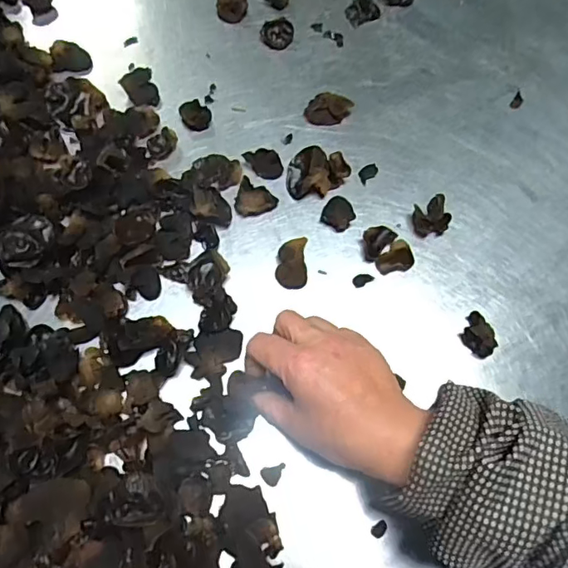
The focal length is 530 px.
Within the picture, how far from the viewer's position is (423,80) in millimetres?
533

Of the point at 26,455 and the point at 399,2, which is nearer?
the point at 26,455

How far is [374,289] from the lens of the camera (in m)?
0.45

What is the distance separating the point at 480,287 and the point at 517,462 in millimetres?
196

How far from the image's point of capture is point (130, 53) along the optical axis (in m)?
0.53

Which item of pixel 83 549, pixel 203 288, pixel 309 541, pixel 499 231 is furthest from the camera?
pixel 499 231

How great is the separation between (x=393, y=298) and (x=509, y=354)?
0.339ft

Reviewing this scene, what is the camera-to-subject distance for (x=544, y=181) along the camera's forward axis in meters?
0.49

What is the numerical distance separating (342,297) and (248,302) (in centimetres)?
7.9

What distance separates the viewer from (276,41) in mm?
535

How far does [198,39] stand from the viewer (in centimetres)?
53.5

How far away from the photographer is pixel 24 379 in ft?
1.28

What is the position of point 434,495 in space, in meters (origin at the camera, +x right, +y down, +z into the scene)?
(0.084, 0.117, 0.296)

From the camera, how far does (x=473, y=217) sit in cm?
48.1

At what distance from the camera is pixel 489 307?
1.476 feet

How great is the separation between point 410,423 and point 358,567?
0.12 metres

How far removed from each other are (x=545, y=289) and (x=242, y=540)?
0.32 metres

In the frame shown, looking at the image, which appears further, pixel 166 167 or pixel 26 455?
pixel 166 167

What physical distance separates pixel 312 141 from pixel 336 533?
1.097 feet

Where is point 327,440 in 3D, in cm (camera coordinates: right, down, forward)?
(2.8, 9.9, 33.9)

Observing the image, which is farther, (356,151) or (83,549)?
(356,151)

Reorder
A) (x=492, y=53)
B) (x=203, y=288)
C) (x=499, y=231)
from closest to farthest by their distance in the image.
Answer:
(x=203, y=288), (x=499, y=231), (x=492, y=53)

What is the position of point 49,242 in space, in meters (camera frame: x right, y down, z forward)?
(-0.186, -0.033, 0.423)
